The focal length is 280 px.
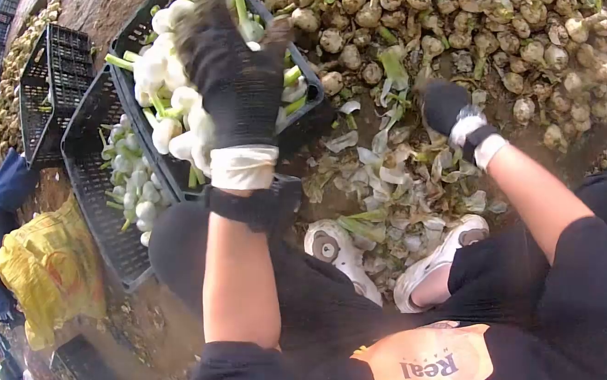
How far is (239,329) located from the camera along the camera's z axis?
0.244 meters

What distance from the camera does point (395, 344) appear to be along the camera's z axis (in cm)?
23.9

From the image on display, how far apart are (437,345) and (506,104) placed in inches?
22.43

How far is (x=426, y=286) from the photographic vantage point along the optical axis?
1.718 feet

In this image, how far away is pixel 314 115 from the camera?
0.609 meters

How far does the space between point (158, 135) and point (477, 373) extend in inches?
20.71

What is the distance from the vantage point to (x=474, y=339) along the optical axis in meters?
0.201

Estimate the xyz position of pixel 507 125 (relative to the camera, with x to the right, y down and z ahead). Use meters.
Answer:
(0.474, -0.154, 0.530)

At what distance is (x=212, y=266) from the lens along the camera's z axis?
9.66 inches

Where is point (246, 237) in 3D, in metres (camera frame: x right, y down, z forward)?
(-0.049, 0.040, 0.237)

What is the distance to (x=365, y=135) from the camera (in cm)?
59.1

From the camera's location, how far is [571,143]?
45.6 cm

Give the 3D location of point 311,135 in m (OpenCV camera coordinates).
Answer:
(0.018, -0.120, 0.619)

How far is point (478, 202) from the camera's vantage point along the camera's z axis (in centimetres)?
55.4
